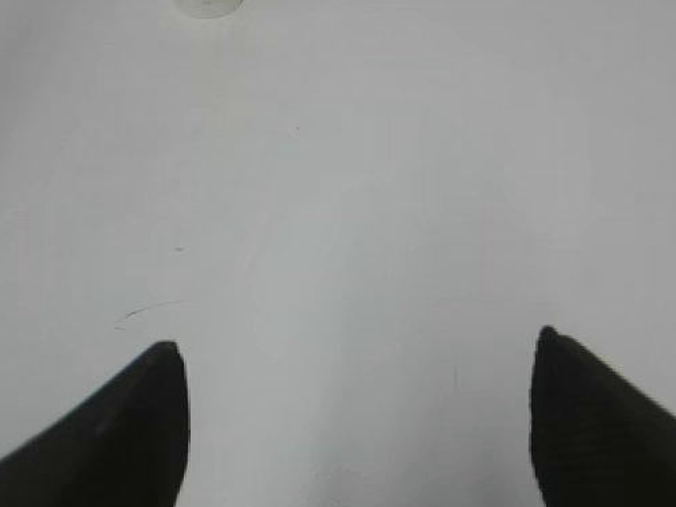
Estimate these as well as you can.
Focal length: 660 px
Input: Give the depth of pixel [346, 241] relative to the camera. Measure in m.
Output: 0.383
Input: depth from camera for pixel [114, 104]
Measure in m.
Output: 0.452
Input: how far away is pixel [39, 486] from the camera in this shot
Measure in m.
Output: 0.077
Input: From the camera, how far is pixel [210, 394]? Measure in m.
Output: 0.330
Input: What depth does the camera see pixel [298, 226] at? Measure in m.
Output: 0.390
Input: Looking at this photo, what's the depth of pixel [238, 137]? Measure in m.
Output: 0.433
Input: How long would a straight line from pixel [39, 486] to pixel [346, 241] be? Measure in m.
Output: 0.310
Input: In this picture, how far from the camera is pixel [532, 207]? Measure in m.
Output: 0.395
